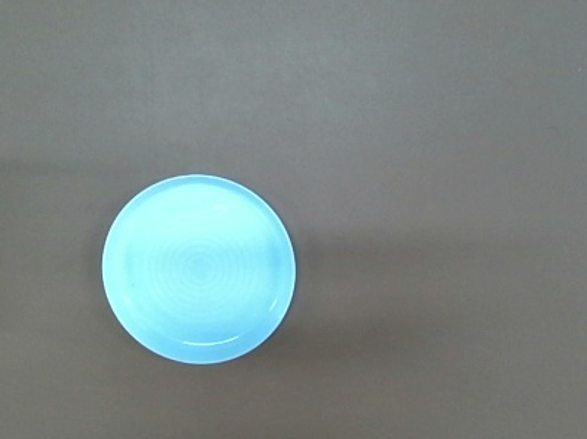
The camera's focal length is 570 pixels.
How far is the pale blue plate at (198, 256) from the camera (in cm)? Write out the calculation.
Real span ≈ 18.7 cm
Edges: (103, 269), (294, 269)
Span in pixels = 294 - 103 = 191 px
Depth = focal length * real span / span in pixels = 570 * 18.7 / 191 = 55.8 cm
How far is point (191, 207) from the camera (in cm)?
54.4
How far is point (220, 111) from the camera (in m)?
0.524
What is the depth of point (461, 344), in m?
0.569
